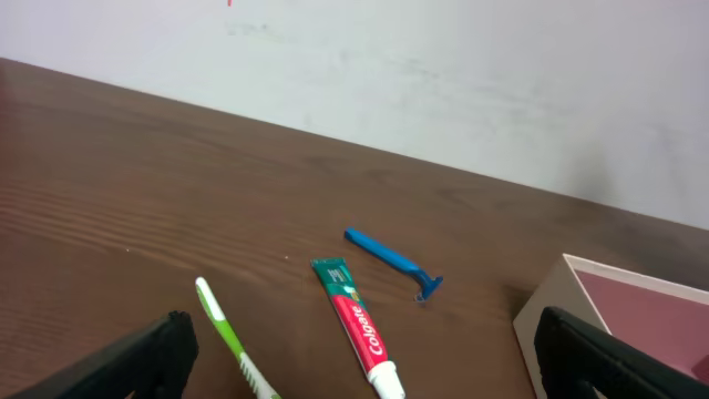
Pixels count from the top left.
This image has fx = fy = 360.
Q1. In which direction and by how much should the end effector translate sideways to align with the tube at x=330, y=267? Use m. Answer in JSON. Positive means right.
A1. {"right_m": -0.024}

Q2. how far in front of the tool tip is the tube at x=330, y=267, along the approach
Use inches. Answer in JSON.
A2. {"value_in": 8.0}

